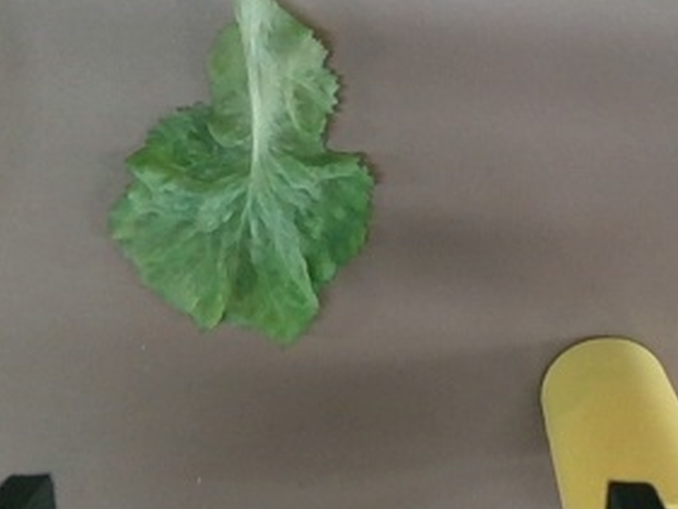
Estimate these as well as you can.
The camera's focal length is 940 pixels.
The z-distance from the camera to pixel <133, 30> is 437 millimeters.
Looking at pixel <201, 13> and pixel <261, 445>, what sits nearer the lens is pixel <201, 13>.
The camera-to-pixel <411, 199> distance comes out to 454 millimeters.
